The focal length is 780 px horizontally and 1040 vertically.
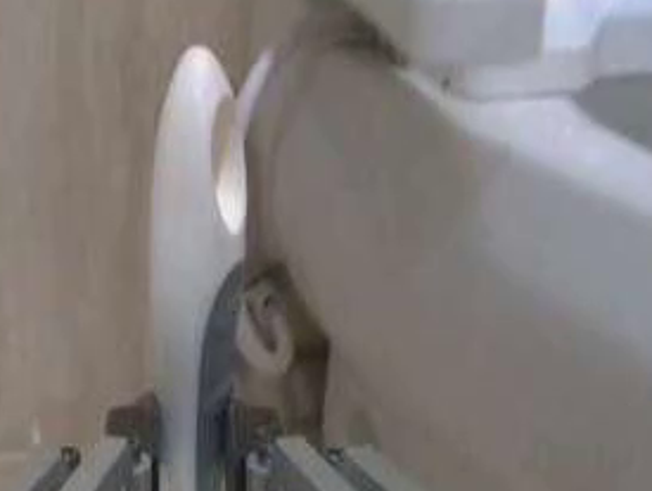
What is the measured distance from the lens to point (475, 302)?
48.8 centimetres

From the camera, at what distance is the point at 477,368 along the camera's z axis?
0.502 m

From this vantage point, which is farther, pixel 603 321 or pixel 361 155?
pixel 361 155

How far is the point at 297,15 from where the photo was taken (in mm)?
638

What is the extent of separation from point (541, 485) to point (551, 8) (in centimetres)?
21.2

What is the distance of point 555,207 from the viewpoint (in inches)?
16.62

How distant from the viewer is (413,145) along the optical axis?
0.518 m

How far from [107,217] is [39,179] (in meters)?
0.077

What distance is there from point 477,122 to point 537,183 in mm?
54

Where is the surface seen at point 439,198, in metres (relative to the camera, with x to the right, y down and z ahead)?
(0.066, -0.023, 0.499)

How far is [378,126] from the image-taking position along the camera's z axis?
1.817 feet

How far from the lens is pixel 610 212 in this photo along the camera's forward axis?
0.396 metres

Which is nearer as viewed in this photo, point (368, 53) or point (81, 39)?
point (368, 53)

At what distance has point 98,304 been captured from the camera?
30.69 inches

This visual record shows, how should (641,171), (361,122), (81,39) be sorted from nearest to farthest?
(641,171)
(361,122)
(81,39)

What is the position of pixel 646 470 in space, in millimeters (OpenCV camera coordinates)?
(149, 80, 414)

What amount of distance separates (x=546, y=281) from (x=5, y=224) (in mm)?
517
